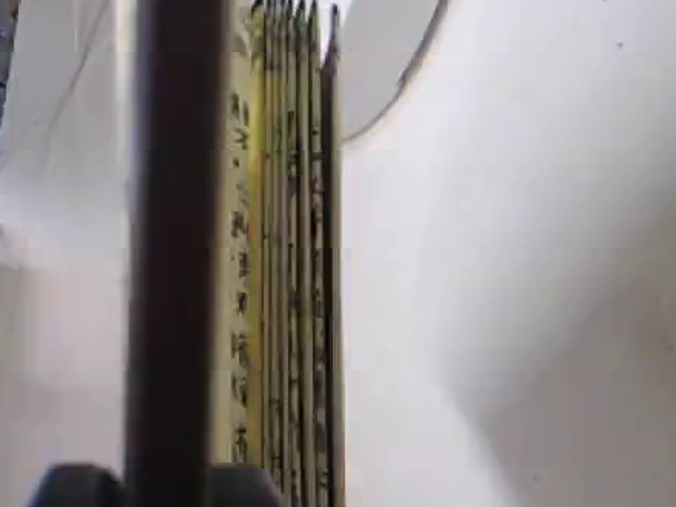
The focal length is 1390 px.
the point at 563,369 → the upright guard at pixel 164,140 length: 0.276 m
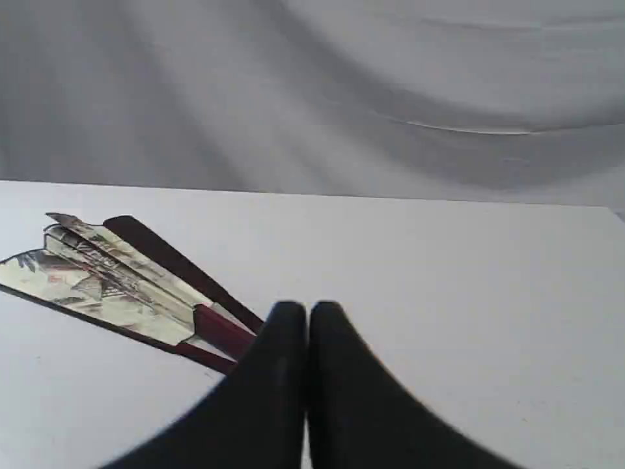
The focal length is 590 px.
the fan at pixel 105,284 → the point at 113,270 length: 0.021 m
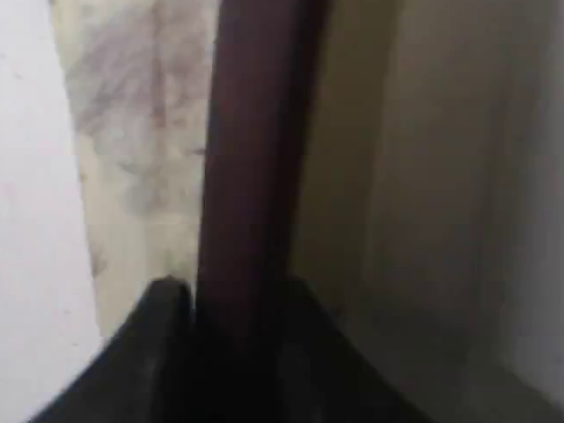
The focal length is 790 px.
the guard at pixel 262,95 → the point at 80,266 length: 0.109 m
